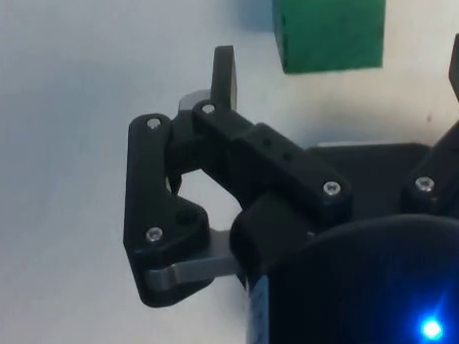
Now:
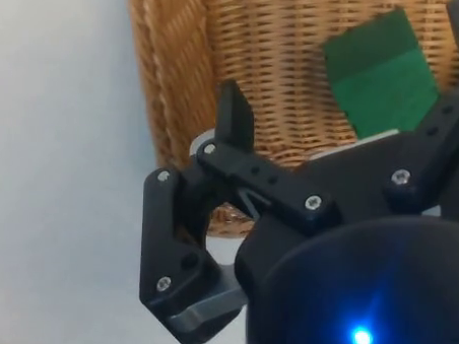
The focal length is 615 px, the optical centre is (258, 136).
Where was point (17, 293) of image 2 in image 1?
out of view
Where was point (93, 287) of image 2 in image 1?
out of view
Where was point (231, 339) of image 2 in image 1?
out of view
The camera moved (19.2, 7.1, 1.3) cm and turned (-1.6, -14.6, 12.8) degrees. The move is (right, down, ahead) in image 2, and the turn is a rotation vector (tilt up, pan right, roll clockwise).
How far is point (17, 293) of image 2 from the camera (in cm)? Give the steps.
In image 1: out of view, so can't triangulate
Depth ≈ 51.1 cm
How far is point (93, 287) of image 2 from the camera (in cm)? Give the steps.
In image 1: out of view, so can't triangulate
Depth ≈ 50.5 cm
